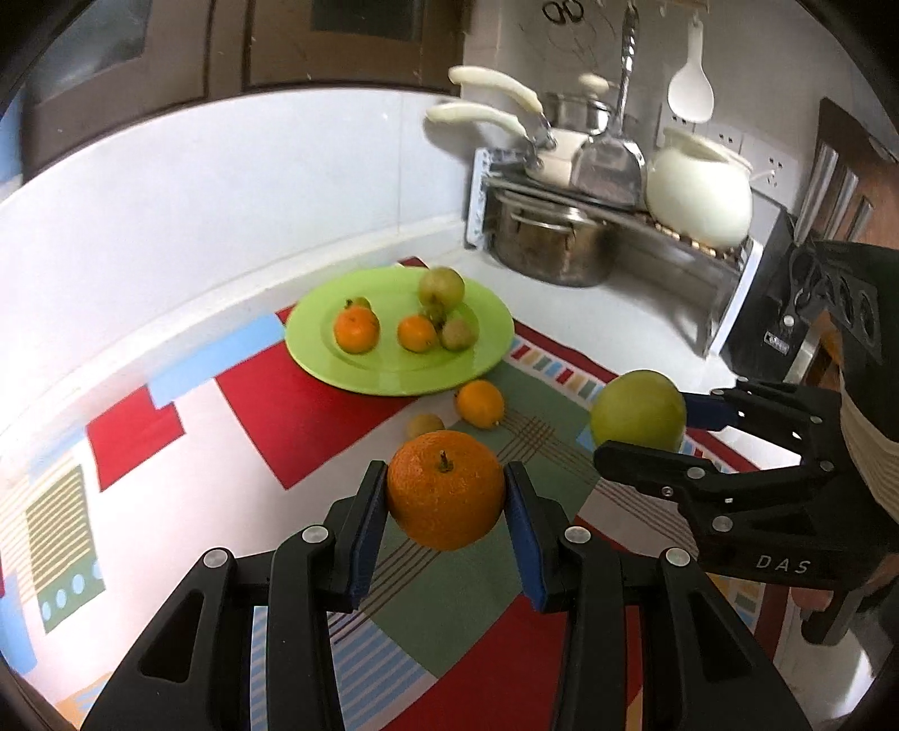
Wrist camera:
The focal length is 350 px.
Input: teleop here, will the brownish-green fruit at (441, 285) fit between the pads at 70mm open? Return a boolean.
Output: true
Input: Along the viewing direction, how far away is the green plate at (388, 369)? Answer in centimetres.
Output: 29.2cm
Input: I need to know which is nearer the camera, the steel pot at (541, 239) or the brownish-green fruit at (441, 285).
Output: the brownish-green fruit
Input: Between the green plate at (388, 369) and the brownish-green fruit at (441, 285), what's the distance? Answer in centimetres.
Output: 10.2cm
